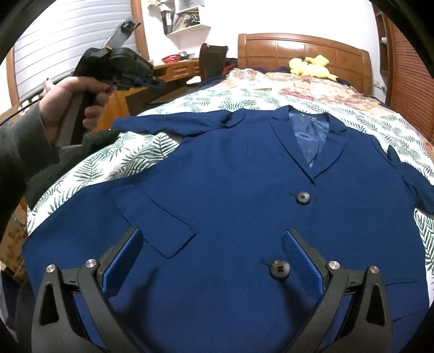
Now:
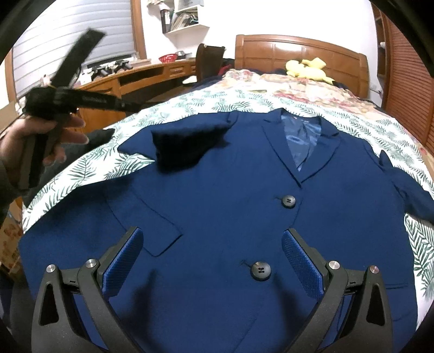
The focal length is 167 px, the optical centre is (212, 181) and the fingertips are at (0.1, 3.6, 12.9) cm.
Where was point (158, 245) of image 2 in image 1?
[170, 246]
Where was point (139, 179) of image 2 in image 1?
[148, 179]
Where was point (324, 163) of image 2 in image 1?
[334, 159]
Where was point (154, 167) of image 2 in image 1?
[162, 166]
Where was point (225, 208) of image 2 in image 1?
[239, 206]
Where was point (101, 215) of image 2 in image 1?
[108, 216]
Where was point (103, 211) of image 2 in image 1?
[110, 212]
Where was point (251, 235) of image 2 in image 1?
[267, 233]
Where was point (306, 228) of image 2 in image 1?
[321, 224]
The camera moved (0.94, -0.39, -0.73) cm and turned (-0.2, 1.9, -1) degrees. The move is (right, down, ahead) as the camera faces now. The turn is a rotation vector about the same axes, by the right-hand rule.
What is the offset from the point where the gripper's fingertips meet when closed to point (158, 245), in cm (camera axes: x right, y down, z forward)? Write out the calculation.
In image 1: (170, 246)
Lens distortion: small
Without the rotation = (170, 246) rotated by (0.2, -1.9, 1) degrees = (163, 245)
Parallax in x = 163 - 158 = 5 px, too small to triangulate
Depth by eye ≈ 16.2 cm
Right of the camera ≈ -5.8 cm
Down from the camera ≈ 6.9 cm
From the fingertips = (right, down, depth) - fingertips = (-5.8, 6.9, 16.2) - (0.1, 3.6, 12.9) = (-5.9, 3.3, 3.3) cm
Would closing now pinch that exact spot? no
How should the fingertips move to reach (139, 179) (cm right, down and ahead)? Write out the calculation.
In image 1: (148, 179)
Lens distortion: small
Without the rotation = (148, 179) rotated by (0.2, -1.9, 1) degrees = (142, 177)
Parallax in x = 142 - 139 = 3 px, too small to triangulate
Depth by eye ≈ 24.5 cm
Right of the camera ≈ -11.5 cm
Down from the camera ≈ -0.2 cm
From the fingertips = (right, down, depth) - fingertips = (-11.5, -0.2, 24.5) - (0.1, 3.6, 12.9) = (-11.6, -3.8, 11.6) cm
Would closing now pinch that exact spot? no
